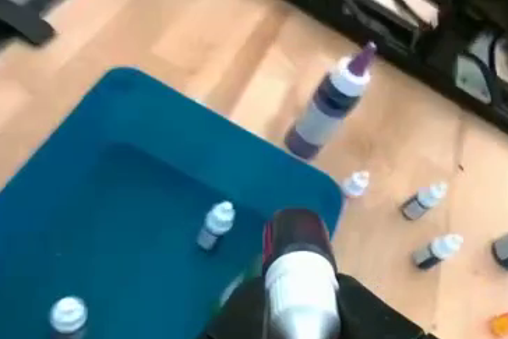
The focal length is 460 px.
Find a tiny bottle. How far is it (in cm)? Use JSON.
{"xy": [444, 244], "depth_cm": 37.6}
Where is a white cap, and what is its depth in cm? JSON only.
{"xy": [70, 307], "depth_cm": 24.0}
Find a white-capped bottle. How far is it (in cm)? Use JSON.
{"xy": [221, 215], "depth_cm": 30.3}
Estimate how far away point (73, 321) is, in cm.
24.3
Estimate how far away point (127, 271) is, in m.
0.308
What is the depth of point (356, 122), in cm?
46.9
